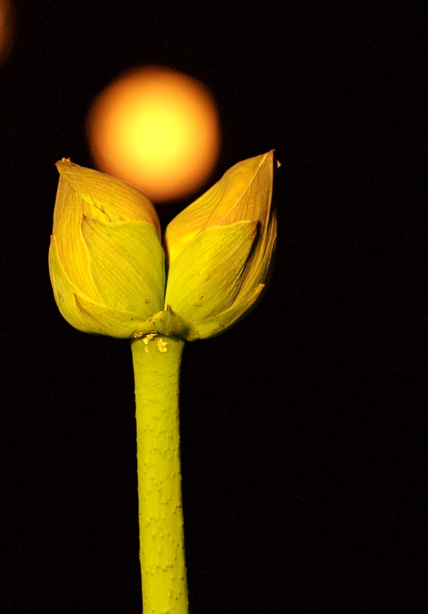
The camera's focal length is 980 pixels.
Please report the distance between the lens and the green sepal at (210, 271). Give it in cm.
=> 27.4
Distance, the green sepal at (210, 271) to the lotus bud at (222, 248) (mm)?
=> 7
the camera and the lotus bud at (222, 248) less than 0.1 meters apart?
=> No.
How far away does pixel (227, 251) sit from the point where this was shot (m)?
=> 0.273
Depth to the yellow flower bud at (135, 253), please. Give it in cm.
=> 27.3
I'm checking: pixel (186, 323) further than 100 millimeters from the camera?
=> Yes.
